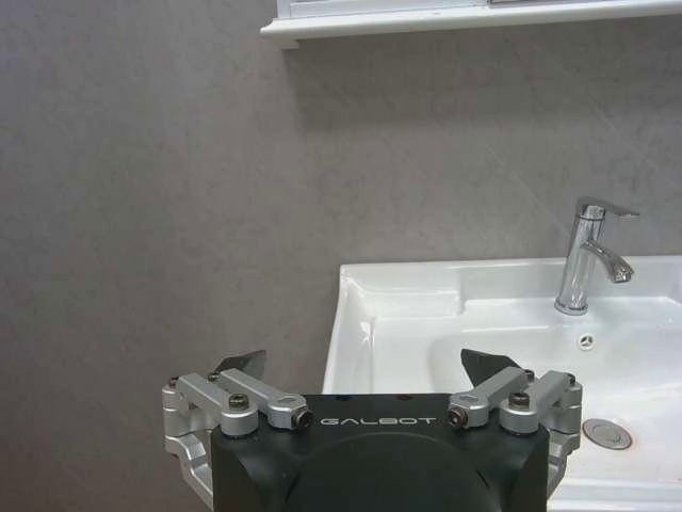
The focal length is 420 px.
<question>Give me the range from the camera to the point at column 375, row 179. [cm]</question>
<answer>Roughly 72 centimetres</answer>
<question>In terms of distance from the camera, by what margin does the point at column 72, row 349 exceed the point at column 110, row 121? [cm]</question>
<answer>Roughly 17 centimetres</answer>
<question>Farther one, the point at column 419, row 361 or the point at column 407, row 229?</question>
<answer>The point at column 407, row 229</answer>
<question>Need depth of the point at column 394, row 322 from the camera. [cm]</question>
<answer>Roughly 71 centimetres</answer>
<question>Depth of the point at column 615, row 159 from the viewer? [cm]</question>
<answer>Roughly 68 centimetres</answer>
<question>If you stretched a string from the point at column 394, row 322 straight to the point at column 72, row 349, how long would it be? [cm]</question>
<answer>Roughly 70 centimetres</answer>
